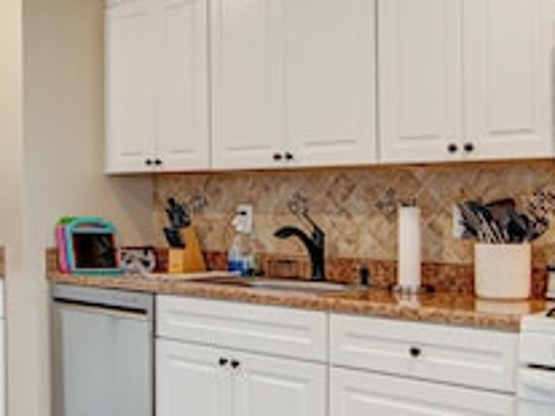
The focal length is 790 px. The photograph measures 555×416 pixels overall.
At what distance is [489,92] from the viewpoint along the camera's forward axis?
8.83 ft

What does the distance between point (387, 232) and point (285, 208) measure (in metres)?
0.55

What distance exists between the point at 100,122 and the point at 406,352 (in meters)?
2.06

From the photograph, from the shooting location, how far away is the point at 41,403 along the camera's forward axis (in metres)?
3.55

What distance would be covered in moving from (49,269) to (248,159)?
1.08 meters

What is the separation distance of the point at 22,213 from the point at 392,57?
177 cm

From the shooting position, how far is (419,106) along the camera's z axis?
9.35 feet

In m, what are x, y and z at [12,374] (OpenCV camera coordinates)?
(-1.24, 0.77, 3.59)

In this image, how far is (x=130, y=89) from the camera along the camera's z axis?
3.75m

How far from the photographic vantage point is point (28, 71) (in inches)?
138

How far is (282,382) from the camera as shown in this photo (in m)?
2.80

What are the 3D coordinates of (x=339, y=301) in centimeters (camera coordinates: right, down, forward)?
(20, 31, 266)

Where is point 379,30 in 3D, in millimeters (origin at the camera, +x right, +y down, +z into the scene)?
(367, -655, 2941)

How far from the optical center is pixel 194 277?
11.8 ft

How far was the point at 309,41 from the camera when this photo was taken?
10.3 feet

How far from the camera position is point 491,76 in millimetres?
2687
